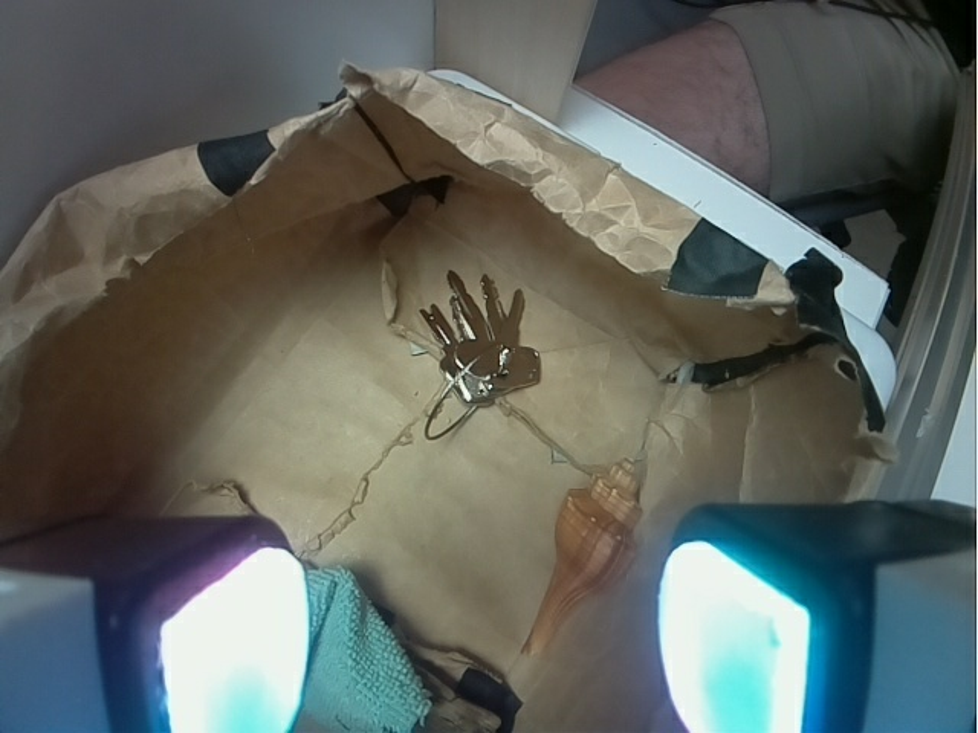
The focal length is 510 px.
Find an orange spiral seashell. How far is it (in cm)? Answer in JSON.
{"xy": [589, 541], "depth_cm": 18.6}
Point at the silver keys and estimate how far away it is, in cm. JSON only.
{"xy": [477, 344], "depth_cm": 22.8}
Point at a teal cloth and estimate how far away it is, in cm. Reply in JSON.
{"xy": [359, 658], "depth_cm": 16.6}
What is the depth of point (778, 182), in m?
0.410
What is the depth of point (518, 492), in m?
0.214
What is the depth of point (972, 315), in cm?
24.0
